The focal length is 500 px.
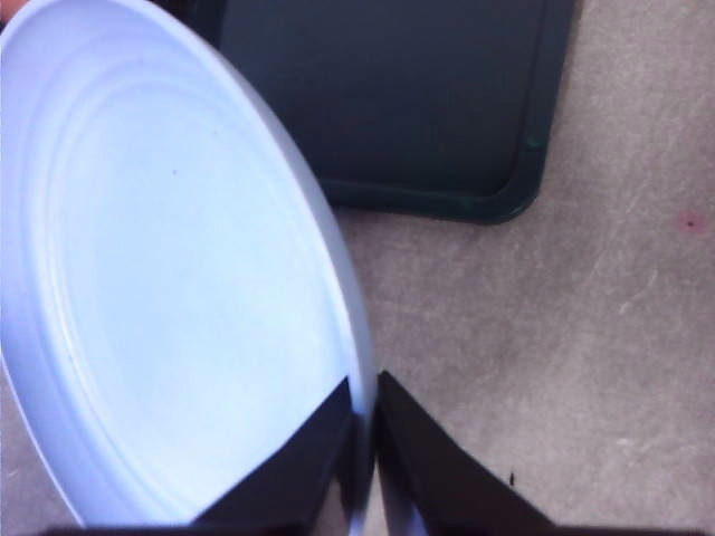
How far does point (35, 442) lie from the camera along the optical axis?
211 mm

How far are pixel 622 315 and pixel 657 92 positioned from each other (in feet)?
0.336

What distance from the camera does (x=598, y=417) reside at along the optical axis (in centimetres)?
21.4

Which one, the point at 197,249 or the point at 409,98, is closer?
the point at 197,249

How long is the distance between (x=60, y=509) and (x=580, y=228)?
0.332 meters

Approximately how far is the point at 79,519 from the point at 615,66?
30.0 cm

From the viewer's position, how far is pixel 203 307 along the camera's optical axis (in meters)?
0.167

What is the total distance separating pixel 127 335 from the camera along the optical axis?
0.651 feet

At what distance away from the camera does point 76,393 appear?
215 millimetres

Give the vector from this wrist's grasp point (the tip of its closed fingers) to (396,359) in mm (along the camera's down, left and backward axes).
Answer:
(16, -14, -125)

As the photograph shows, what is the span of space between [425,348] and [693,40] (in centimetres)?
18.5

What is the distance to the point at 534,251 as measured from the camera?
234 millimetres

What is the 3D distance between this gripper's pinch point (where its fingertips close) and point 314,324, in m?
0.023

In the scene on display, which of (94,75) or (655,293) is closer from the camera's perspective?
(94,75)

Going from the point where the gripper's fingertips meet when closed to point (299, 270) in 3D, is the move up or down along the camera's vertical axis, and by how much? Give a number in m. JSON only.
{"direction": "up", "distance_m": 0.028}

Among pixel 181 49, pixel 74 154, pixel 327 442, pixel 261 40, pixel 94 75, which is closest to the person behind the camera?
pixel 327 442

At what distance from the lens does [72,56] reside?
15.5 centimetres

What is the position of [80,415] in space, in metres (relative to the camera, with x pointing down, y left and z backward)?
(0.063, 0.120, -0.213)

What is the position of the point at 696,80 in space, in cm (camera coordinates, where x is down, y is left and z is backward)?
(-8.2, -14.6, -22.3)

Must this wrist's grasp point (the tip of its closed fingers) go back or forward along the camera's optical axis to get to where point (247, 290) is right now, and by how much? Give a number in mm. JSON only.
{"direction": "forward", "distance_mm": 28}

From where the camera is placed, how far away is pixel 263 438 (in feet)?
0.514

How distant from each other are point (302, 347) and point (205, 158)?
6.1 cm

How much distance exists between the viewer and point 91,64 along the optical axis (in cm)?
15.5

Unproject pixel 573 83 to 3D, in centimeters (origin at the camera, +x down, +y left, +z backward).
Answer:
(-8.7, -9.8, -24.1)

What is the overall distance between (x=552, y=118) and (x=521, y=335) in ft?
0.337

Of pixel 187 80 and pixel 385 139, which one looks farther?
pixel 385 139

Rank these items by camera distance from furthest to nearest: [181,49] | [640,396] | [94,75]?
[640,396] > [94,75] > [181,49]
